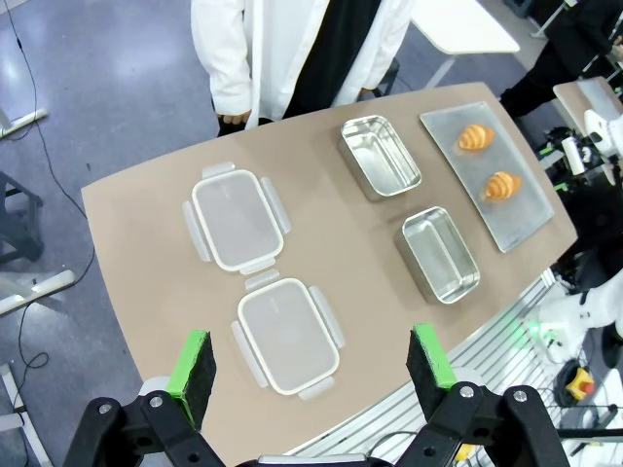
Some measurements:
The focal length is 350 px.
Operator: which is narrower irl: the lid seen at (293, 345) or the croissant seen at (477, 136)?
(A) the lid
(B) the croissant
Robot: B
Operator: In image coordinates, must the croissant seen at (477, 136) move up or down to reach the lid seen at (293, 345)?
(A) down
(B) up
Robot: A
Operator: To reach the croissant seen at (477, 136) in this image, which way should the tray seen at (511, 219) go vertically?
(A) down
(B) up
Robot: B
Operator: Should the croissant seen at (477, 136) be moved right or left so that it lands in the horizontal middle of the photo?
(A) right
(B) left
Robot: B
